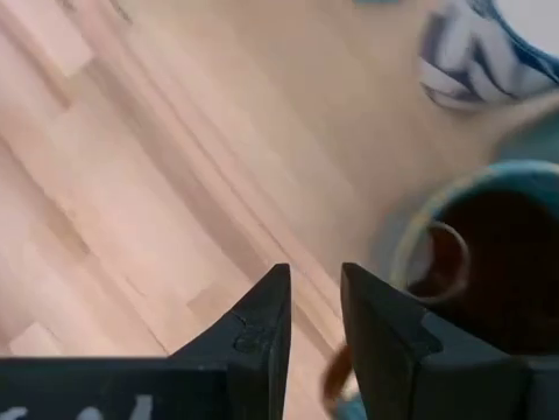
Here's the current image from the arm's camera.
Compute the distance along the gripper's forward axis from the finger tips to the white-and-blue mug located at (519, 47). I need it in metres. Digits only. 0.159
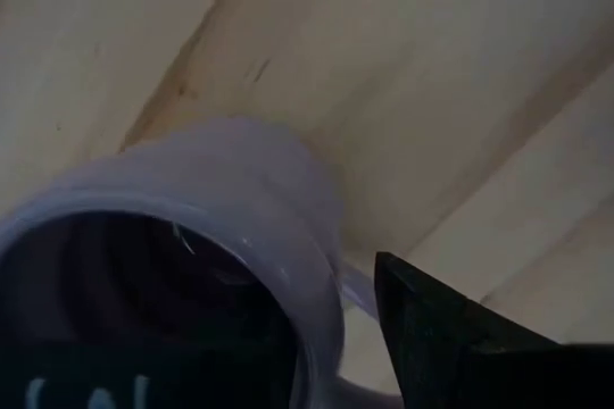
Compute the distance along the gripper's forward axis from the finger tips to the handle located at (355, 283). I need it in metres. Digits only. 0.065
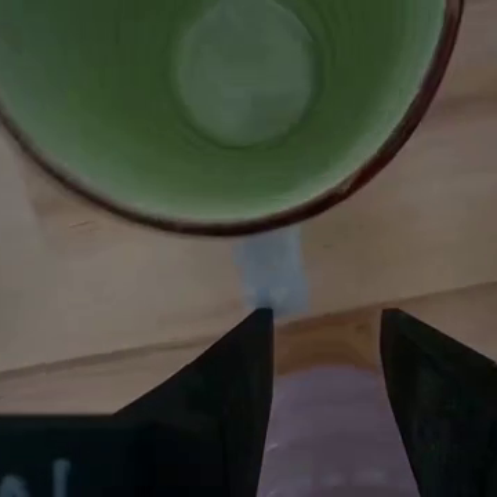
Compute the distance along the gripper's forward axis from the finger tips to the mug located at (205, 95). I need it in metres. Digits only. 0.088
